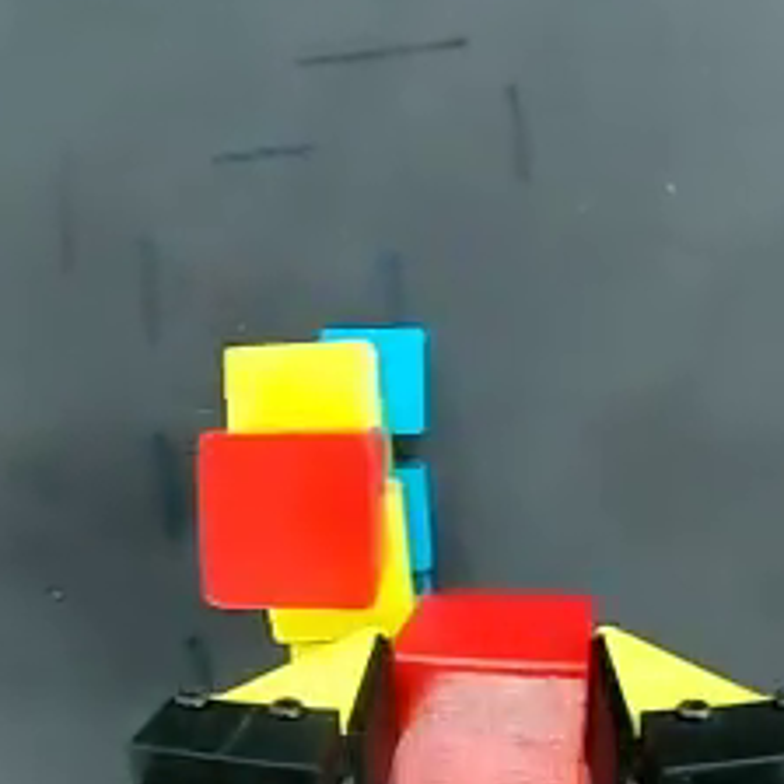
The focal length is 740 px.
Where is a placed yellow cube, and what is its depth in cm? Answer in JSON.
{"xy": [285, 386], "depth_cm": 14.7}
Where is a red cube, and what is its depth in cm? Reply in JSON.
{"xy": [285, 502], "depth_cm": 11.6}
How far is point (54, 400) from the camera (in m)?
0.226
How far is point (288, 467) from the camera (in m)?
0.116
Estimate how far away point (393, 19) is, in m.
0.243
